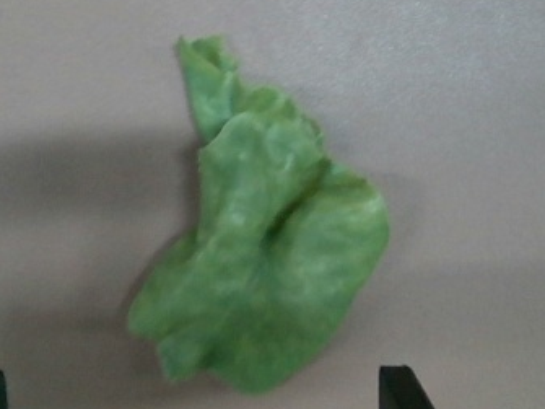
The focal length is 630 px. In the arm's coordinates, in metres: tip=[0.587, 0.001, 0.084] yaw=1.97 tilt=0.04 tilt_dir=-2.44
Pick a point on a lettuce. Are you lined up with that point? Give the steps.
Lettuce: at (265, 266)
Where the gripper would land: (206, 304)
Error right in the image ≈ 0.022 m
Error up in the image ≈ 0.014 m
Image right, in the arm's axes = (cos(yaw), sin(yaw)) = (cos(1.97), sin(1.97)) = (-0.389, 0.921)
Image up, in the arm's axes = (-sin(yaw), cos(yaw)) = (-0.921, -0.389)
Move = error right × image right + error up × image up = 0.022 × (-0.389, 0.921) + 0.014 × (-0.921, -0.389) = (-0.021, 0.015) m
Goal = tip + move = (0.587, 0.001) + (-0.021, 0.015) = (0.566, 0.016) m
Distance to move = √((-0.021)² + 0.015²) = 0.026 m
Lined up (within 0.02 m)? 0.026 ≥ 0.02, so no
